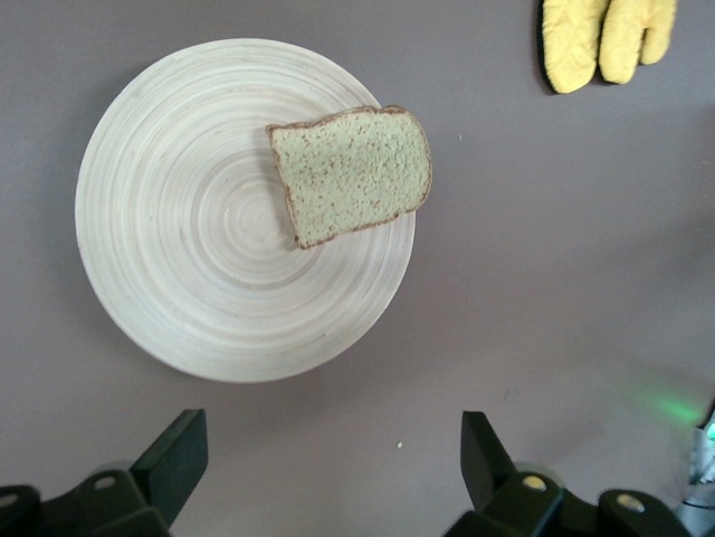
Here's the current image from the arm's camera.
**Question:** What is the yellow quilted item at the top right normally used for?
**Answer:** Protecting hands from heat

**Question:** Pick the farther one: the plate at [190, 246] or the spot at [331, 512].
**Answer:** The spot at [331, 512]

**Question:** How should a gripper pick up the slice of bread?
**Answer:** Grip it gently by its crust edges so the soft bread isn't squashed or torn.

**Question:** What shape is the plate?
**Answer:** The plate is round.

